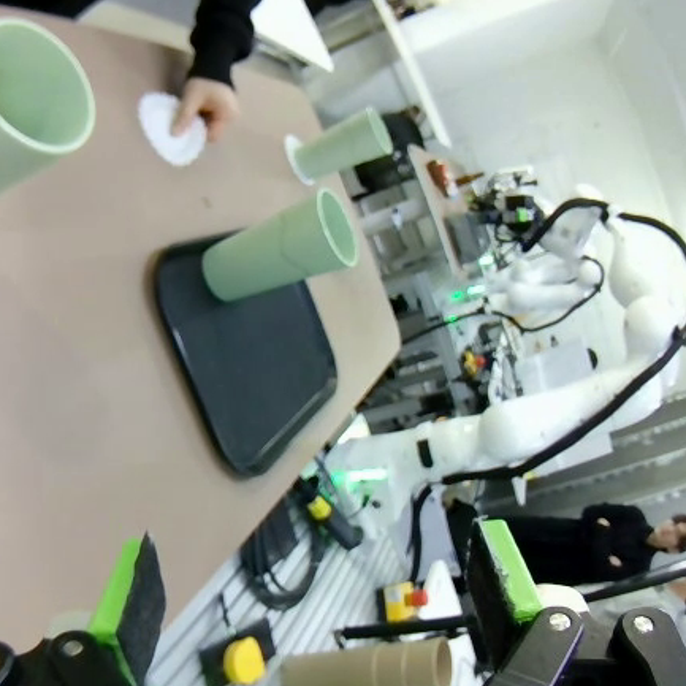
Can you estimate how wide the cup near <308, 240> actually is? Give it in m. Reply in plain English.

The true width of the cup near <308, 240> is 0.071 metres.

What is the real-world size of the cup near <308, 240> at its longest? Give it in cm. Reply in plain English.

The real-world length of the cup near <308, 240> comes to approximately 17.3 centimetres.

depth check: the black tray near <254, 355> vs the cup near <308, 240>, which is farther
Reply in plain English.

Between the black tray near <254, 355> and the cup near <308, 240>, the more distant from the lens is the black tray.

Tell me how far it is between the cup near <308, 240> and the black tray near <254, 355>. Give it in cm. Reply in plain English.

The distance from the cup near <308, 240> to the black tray near <254, 355> is 18.4 centimetres.

